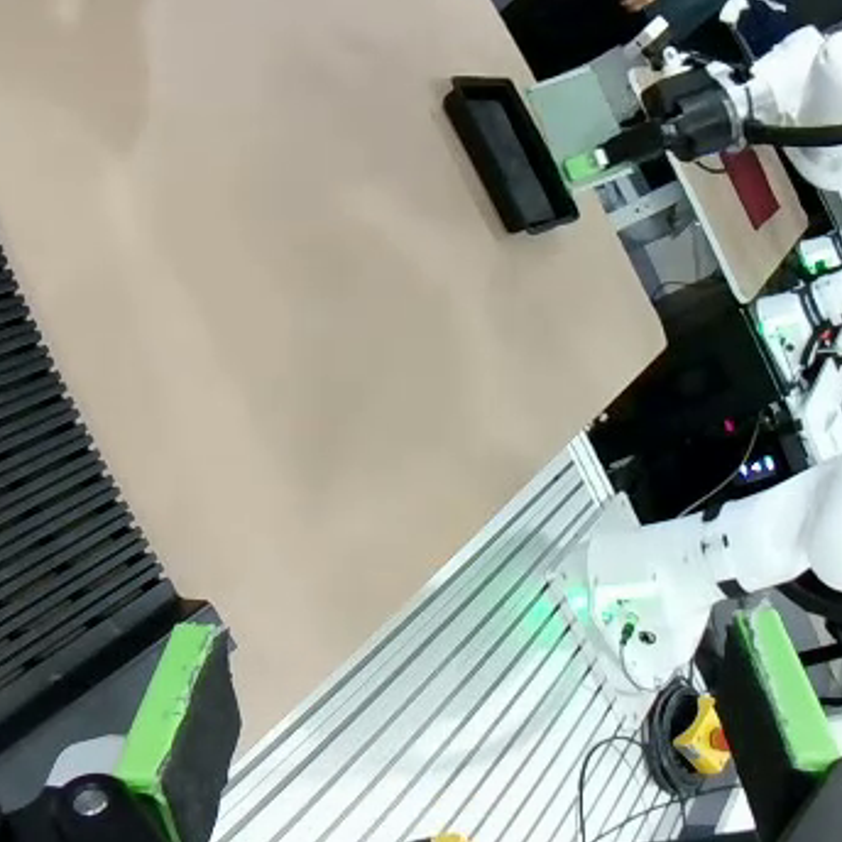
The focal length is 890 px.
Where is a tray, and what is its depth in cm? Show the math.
Pixel: (505, 155)
Endpoints: (470, 78), (545, 229)
Size in the image = √((545 - 470)² + (229 - 78)²) = 169 px
Real size ≈ 18.9 cm
Distance from the camera = focal length · real size / size in the image = 890 · 18.9 / 169 = 99.5 cm
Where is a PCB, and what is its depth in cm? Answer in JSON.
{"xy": [581, 118], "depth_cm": 108.4}
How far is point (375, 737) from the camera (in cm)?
74.7
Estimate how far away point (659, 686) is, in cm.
108.6
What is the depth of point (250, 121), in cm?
66.6
